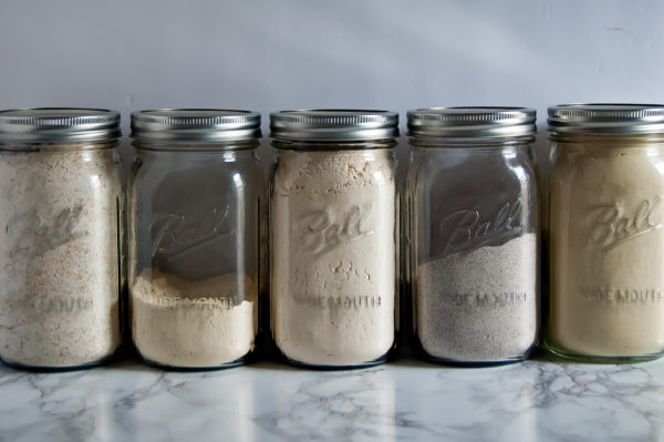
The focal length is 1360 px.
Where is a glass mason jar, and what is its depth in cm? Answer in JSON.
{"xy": [474, 234], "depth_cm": 94.0}
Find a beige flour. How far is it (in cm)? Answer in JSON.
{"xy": [333, 256], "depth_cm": 92.7}
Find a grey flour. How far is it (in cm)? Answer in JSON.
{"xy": [479, 302], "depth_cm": 93.8}
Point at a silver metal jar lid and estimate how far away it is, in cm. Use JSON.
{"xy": [195, 124], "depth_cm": 92.2}
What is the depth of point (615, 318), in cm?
94.4
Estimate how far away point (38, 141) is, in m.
0.918
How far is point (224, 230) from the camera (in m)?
0.946
